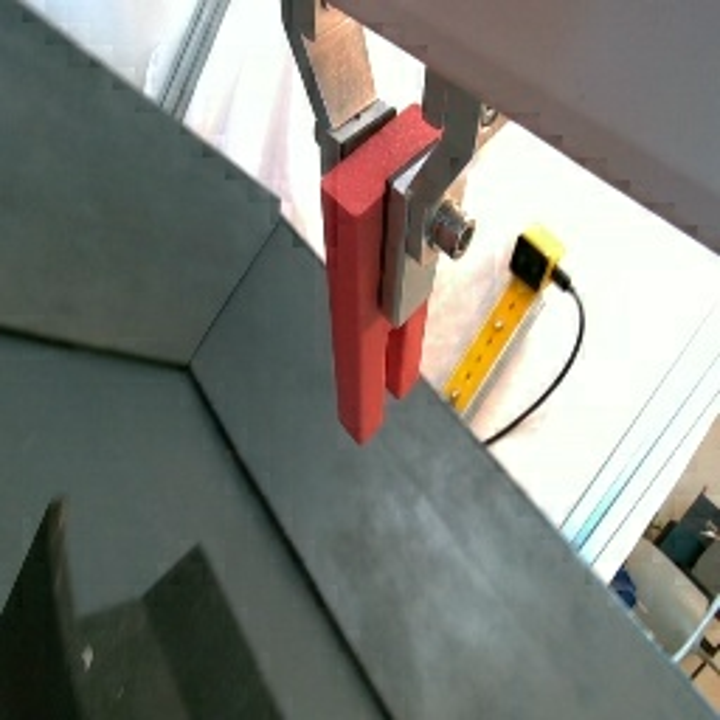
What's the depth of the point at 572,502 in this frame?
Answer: 48.5 cm, roughly.
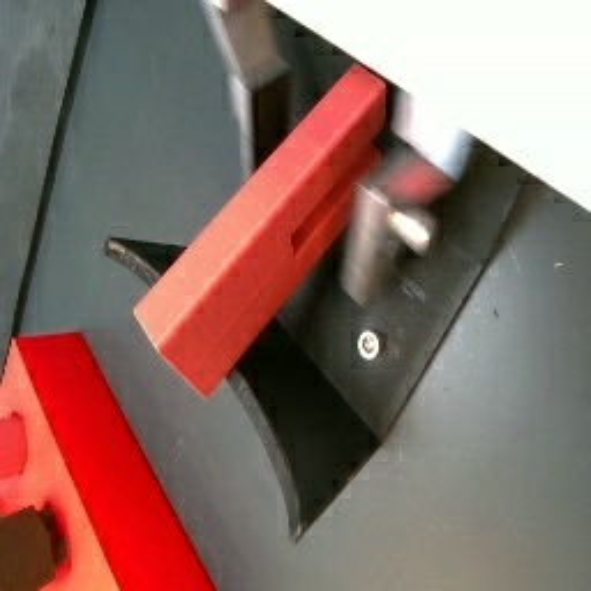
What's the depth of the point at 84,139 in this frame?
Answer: 30.4 cm, roughly.
